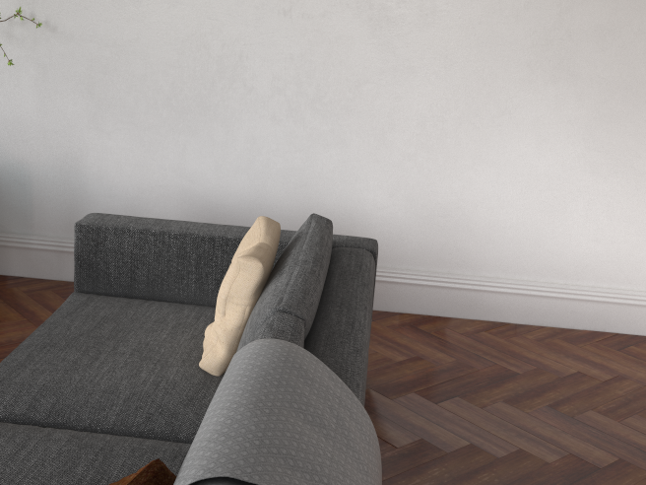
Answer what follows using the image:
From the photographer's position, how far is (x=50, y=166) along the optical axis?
183 inches

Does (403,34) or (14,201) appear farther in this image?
(14,201)

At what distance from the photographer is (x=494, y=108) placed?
438cm

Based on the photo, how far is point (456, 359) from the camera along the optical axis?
4.11 m

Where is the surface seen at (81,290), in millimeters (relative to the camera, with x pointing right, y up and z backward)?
(-1002, -199, -3625)

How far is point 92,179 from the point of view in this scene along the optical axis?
465 centimetres

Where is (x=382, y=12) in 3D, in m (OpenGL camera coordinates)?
(0.29, 1.12, -4.30)

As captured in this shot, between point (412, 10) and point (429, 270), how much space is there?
1326 mm

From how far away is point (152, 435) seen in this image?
254 centimetres

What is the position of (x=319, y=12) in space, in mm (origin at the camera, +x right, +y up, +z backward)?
(-16, 1122, -4322)

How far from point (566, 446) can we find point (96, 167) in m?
2.75

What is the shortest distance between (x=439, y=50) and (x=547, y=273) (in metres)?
1.28

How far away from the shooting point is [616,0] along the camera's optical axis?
13.8 ft

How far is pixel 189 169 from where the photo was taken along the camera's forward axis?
4.59 meters

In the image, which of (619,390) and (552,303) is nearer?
(619,390)

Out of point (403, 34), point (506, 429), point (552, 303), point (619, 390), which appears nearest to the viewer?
point (506, 429)

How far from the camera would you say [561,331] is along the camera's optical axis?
15.0ft

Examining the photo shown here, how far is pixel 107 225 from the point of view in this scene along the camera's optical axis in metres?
3.56

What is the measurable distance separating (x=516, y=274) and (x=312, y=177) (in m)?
1.19

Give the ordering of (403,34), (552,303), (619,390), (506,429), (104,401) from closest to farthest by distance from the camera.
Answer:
(104,401) < (506,429) < (619,390) < (403,34) < (552,303)

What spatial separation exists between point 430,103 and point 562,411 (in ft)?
5.46

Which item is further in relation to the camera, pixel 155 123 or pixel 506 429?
pixel 155 123

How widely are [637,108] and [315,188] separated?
1.65m
